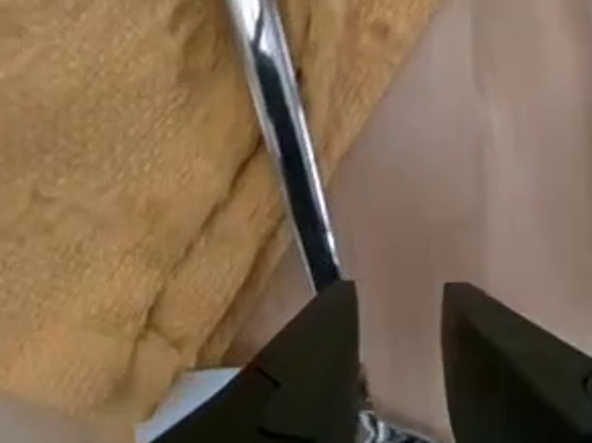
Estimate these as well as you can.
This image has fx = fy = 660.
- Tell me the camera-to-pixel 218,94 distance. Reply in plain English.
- It's about 11.5cm away.
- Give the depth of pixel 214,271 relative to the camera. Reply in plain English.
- 12.0cm, roughly.
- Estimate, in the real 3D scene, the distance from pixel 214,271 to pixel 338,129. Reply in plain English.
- ~3.4cm
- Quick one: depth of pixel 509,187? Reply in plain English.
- Pixel 509,187 sits about 13.0cm away.
